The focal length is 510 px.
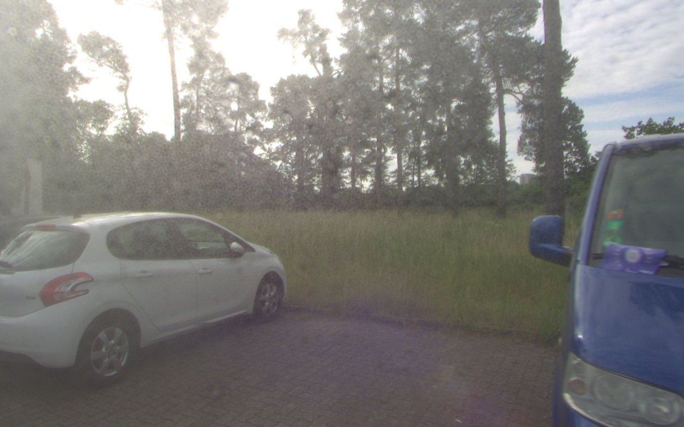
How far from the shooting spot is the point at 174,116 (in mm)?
30887

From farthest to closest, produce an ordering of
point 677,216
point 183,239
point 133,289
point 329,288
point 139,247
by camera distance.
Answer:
point 329,288
point 183,239
point 139,247
point 133,289
point 677,216

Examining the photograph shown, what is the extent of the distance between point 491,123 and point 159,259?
4071 centimetres

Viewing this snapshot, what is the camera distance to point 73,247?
14.1 feet

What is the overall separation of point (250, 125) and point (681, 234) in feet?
197

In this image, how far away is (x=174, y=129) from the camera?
30953mm

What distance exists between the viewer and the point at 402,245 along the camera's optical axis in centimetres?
1115

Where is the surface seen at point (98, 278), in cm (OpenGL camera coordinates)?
(-214, -55, -426)

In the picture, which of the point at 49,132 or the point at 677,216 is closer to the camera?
the point at 677,216

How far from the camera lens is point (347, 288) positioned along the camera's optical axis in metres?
7.59

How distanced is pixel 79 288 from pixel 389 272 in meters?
5.72

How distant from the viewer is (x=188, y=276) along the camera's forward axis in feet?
17.1

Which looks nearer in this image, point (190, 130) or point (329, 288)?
point (329, 288)

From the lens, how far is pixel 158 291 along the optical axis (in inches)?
190

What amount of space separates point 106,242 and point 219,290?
1519mm

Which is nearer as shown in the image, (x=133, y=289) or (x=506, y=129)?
(x=133, y=289)

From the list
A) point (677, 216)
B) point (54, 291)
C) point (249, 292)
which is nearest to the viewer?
point (677, 216)

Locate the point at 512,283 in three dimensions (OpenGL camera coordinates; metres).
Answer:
(2.51, -1.00, -7.83)

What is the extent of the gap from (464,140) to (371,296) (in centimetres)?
5078

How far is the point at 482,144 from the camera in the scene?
175ft

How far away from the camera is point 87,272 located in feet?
13.8

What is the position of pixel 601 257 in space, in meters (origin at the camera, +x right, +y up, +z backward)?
(1.16, -0.19, -2.41)

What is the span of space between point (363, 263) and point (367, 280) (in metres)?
0.98
